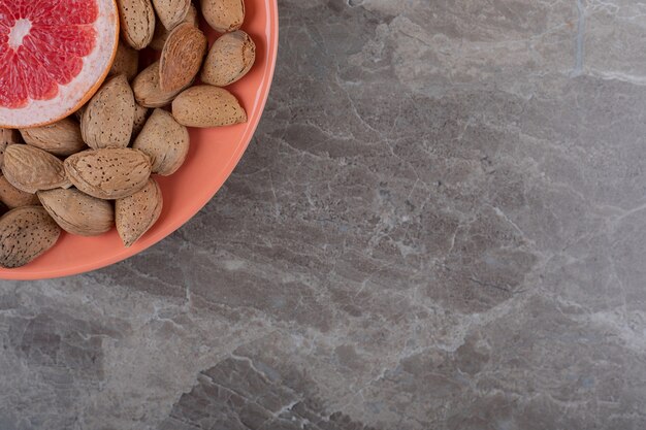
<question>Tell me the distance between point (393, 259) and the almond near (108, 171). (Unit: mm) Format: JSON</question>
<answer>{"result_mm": 152}</answer>
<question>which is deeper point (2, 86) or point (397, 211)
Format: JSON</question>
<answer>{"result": "point (397, 211)"}</answer>
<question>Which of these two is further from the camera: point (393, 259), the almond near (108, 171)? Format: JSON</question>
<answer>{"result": "point (393, 259)"}</answer>
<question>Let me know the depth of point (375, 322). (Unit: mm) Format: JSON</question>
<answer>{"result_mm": 498}</answer>
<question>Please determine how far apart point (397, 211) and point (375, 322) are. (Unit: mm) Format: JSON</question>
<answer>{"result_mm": 56}</answer>
